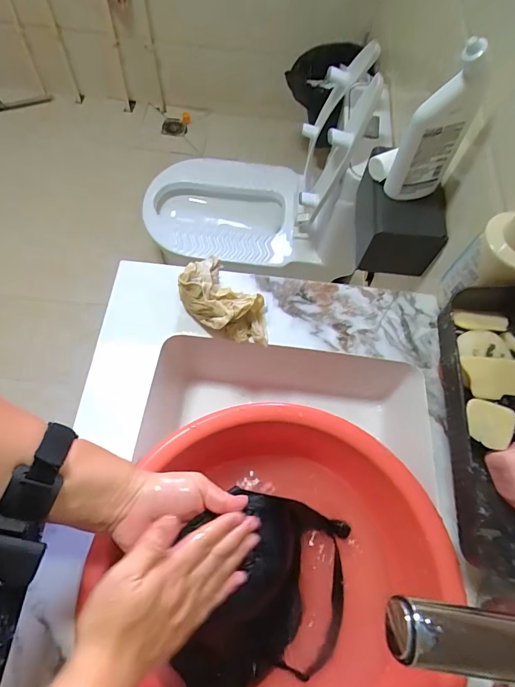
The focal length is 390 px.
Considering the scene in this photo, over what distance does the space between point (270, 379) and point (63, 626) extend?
33.7cm

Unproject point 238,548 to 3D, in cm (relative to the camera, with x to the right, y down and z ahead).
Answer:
(-1.8, 18.6, 35.6)

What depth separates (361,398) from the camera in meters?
0.545

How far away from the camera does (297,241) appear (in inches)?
48.08

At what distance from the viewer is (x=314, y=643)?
42.3 cm

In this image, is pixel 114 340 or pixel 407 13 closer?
pixel 114 340

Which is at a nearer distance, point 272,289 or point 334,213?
point 272,289

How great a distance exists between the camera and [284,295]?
0.500 m

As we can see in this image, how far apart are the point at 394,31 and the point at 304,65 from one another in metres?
0.256

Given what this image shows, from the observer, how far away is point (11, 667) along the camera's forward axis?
346 mm

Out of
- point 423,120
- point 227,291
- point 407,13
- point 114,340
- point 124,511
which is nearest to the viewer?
point 124,511

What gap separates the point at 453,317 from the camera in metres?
0.395

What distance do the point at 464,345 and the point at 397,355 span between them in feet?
0.323

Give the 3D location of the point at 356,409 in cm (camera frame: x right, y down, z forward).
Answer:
(13.9, 9.3, 55.3)

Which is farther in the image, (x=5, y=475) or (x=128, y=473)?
(x=128, y=473)

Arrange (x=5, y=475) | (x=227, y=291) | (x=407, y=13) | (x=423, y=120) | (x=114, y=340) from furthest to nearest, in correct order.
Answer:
(x=407, y=13) → (x=114, y=340) → (x=423, y=120) → (x=227, y=291) → (x=5, y=475)

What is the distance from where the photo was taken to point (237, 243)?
1.268 metres

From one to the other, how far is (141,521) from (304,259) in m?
1.036

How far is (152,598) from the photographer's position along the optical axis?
0.292m

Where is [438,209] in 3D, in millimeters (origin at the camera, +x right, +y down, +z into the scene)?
(298, -220, 646)

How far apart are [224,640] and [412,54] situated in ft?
4.849

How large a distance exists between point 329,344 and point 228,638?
0.327 metres

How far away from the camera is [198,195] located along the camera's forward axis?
1.327m
